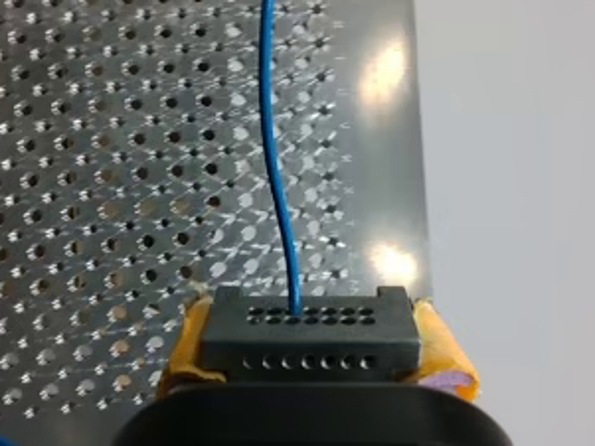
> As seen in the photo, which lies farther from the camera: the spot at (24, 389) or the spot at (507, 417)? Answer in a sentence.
My answer is the spot at (507, 417).
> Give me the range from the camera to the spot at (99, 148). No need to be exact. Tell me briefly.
Roughly 34 centimeters from the viewpoint.
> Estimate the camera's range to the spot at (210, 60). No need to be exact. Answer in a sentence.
It's 35 centimeters away.
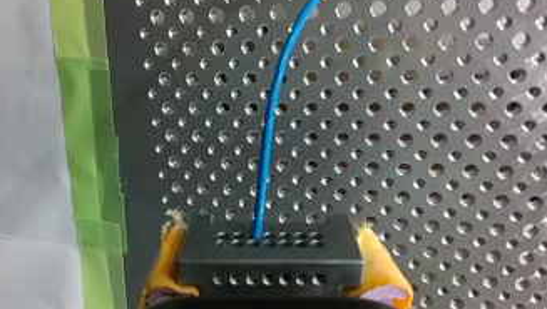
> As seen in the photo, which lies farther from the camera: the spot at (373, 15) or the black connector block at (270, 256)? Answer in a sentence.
My answer is the spot at (373, 15).
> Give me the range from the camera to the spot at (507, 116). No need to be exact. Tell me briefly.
Roughly 31 centimeters from the viewpoint.
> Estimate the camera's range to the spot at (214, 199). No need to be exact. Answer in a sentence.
It's 37 centimeters away.
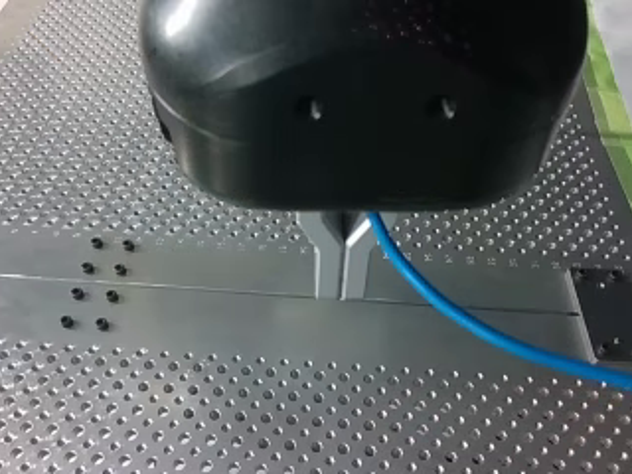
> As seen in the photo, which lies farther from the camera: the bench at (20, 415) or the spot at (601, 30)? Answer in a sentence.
My answer is the spot at (601, 30).
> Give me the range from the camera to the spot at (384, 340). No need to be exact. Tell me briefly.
Roughly 51 centimeters from the viewpoint.
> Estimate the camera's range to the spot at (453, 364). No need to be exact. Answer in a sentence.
It's 50 centimeters away.
